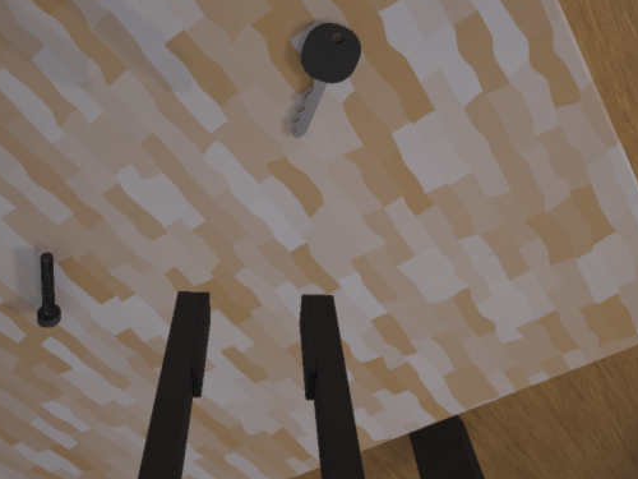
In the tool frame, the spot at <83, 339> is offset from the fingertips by 9 cm to the left, 10 cm down and 8 cm forward.
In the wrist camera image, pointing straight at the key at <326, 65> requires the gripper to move up.
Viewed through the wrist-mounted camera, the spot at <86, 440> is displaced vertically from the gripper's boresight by 19 cm down.
